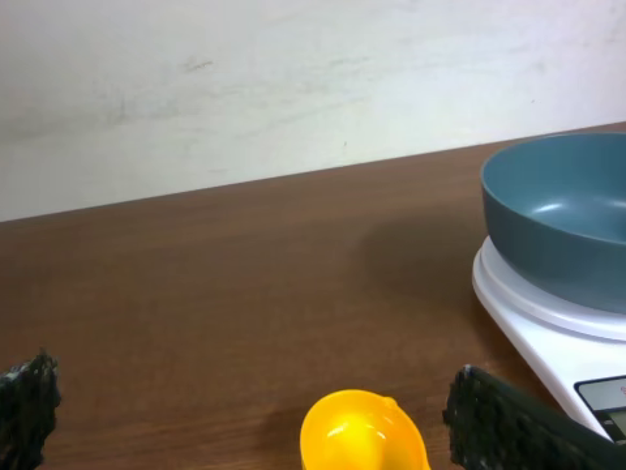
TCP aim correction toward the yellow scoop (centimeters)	right by 5.6 / down by 13.2
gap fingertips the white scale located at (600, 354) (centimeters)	26.7
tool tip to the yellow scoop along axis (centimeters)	9.4
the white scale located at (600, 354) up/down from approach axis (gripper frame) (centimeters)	down by 10.6
